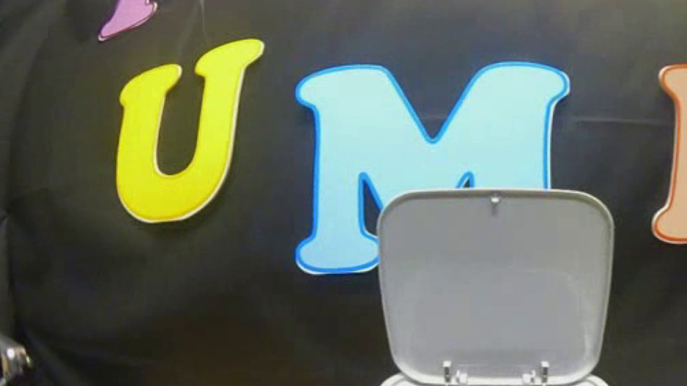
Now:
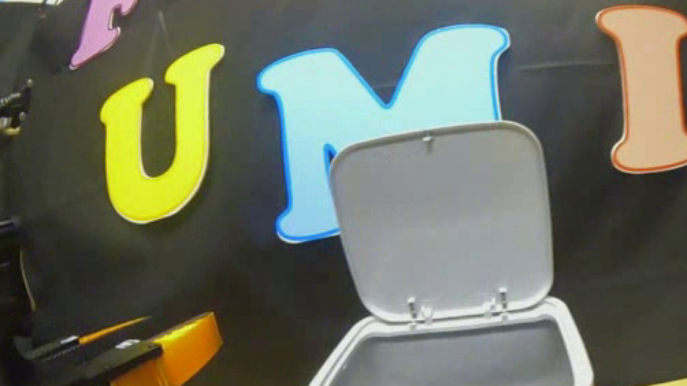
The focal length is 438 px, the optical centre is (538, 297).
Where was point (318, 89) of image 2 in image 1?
[361, 110]
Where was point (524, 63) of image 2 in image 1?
[581, 114]
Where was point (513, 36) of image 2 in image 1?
[573, 82]
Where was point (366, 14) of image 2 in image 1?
[422, 34]
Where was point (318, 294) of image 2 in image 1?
[332, 329]
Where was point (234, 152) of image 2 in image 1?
[259, 163]
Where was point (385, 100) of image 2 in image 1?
[431, 134]
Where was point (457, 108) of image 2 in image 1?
[508, 154]
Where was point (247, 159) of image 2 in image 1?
[272, 173]
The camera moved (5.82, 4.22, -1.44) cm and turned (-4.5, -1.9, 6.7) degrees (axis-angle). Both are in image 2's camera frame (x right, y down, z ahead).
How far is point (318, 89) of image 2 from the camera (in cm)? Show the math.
Same point in image 1: (361, 110)
Lens distortion: too large to triangulate
Depth ≈ 47.3 cm
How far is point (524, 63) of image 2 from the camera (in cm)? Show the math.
Same point in image 1: (581, 114)
Lens distortion: too large to triangulate
Depth ≈ 51.9 cm
